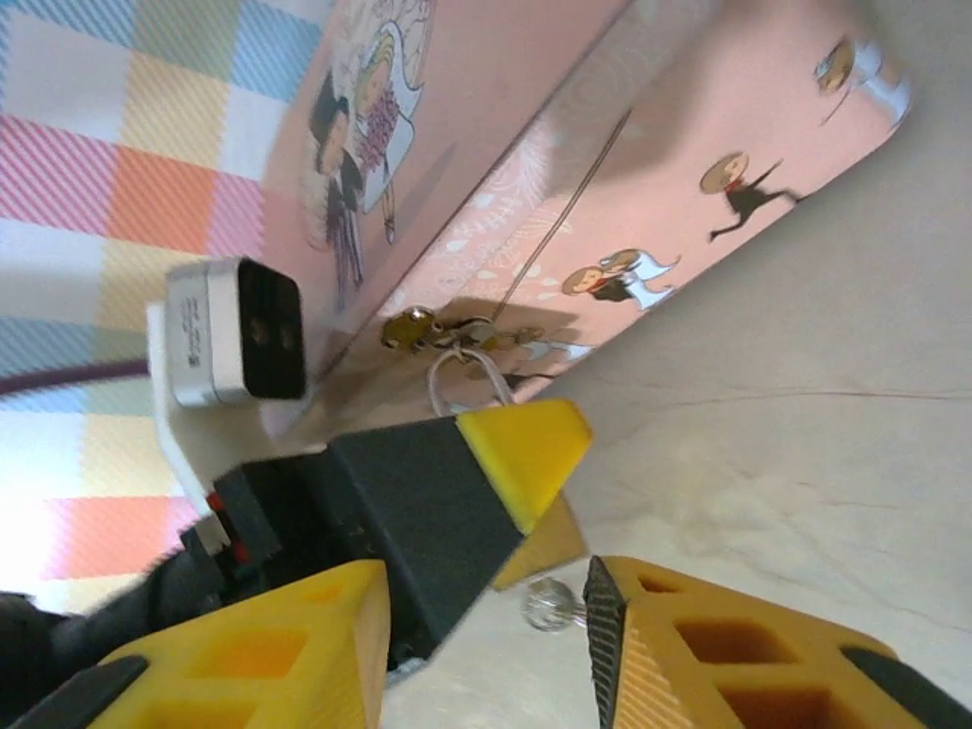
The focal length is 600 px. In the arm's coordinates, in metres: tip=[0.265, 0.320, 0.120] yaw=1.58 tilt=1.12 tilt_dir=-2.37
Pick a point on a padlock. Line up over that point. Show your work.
Padlock: at (457, 381)
Where the gripper would land: (834, 560)
Error right in the image ≈ -0.092 m
Error up in the image ≈ 0.059 m
Image right, in the arm's axes = (cos(yaw), sin(yaw)) = (cos(1.58), sin(1.58)) = (-0.009, 1.000)
Image up, in the arm's axes = (-sin(yaw), cos(yaw)) = (-1.000, -0.009)
Move = error right · image right + error up · image up = -0.092 · (-0.009, 1.000) + 0.059 · (-1.000, -0.009) = (-0.058, -0.093) m
Goal = tip + move = (0.265, 0.320) + (-0.058, -0.093) = (0.207, 0.227) m
Length of the move = √((-0.058)² + (-0.093)²) = 0.110 m
Lined up already (within 0.02 m)? 0.110 ≥ 0.02, so no
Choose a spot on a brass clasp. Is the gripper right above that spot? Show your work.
Brass clasp: at (407, 325)
Where the gripper would land: (834, 560)
Error right in the image ≈ -0.071 m
Error up in the image ≈ 0.068 m
Image right, in the arm's axes = (cos(yaw), sin(yaw)) = (cos(1.58), sin(1.58)) = (-0.009, 1.000)
Image up, in the arm's axes = (-sin(yaw), cos(yaw)) = (-1.000, -0.009)
Move = error right · image right + error up · image up = -0.071 · (-0.009, 1.000) + 0.068 · (-1.000, -0.009) = (-0.067, -0.072) m
Goal = tip + move = (0.265, 0.320) + (-0.067, -0.072) = (0.198, 0.248) m
Length of the move = √((-0.067)² + (-0.072)²) = 0.098 m
Lined up (within 0.02 m)? 0.098 ≥ 0.02, so no
